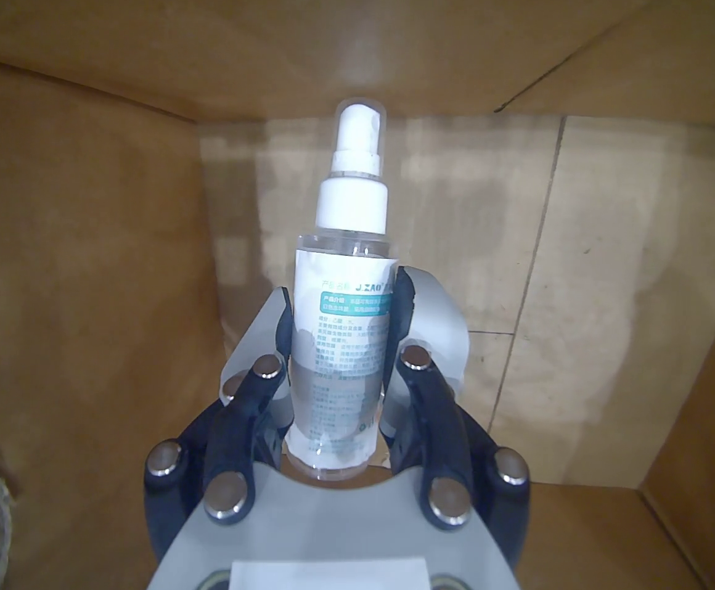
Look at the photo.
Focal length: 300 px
**closer one? the box at (84, 227) / the spot at (276, 163)**
the box at (84, 227)

**How far into the scene is the spray bottle at (352, 227), counting from the camera?**
3.9 in

**How far does the spot at (641, 141) lie from the point of view of this shot?**
5.1 in

**what depth is the spot at (269, 351) at**
3.6 in

**Looking at this photo, what's the depth of the spot at (346, 369)?**
4.2 in

**Please verify whether the lens is less than 8 in from the spot at (246, 353). Answer yes or no.**
yes

**Which one is closer to the lens, the spot at (628, 460) or the spot at (294, 340), in this image?**
the spot at (294, 340)

